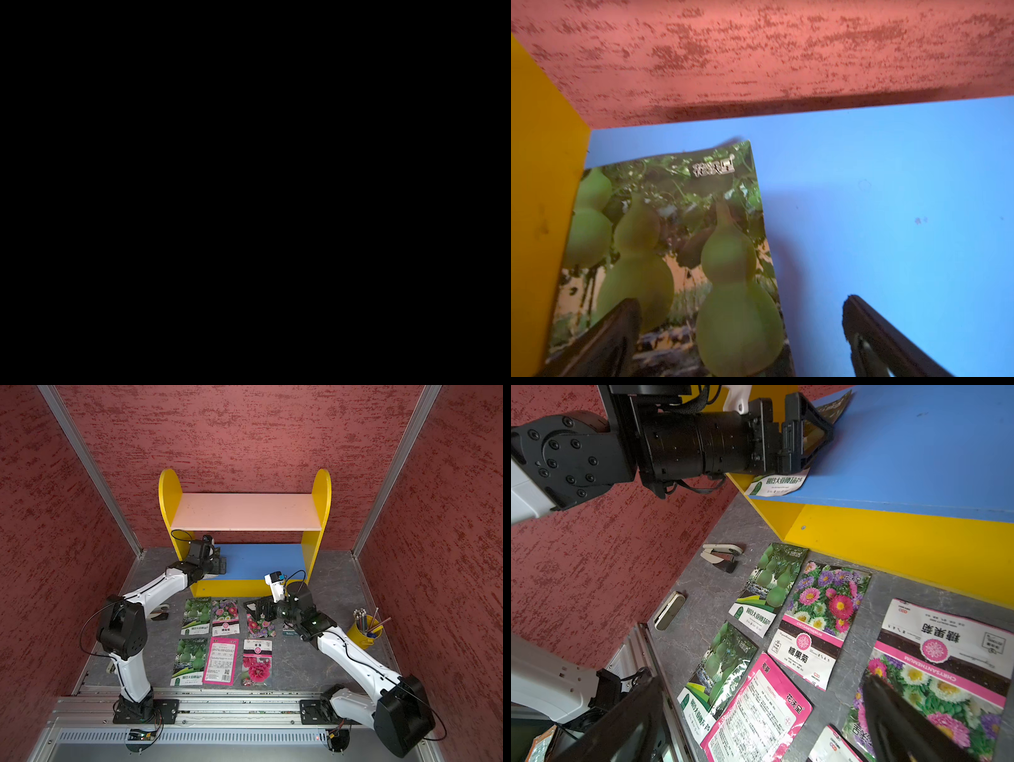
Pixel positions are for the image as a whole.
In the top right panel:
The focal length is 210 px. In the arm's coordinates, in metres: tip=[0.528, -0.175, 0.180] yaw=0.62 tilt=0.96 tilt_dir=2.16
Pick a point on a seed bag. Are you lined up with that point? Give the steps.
Seed bag: at (670, 261)
Where the gripper would land, going straight down: (739, 306)
Offset right in the image ≈ -0.038 m
Offset up in the image ≈ 0.021 m
Image right, in the arm's axes = (cos(yaw), sin(yaw)) = (cos(0.62), sin(0.62)) = (0.814, 0.581)
Image up, in the arm's axes = (-sin(yaw), cos(yaw)) = (-0.581, 0.814)
Move = offset right × image right + offset up × image up = -0.038 × (0.814, 0.581) + 0.021 × (-0.581, 0.814) = (-0.043, -0.005) m
Target = tip + move = (0.528, -0.175) + (-0.043, -0.005) = (0.485, -0.180) m
Length of the move = √((-0.043)² + (-0.005)²) = 0.043 m
Lined up (within 0.02 m)? 0.043 ≥ 0.02, so no
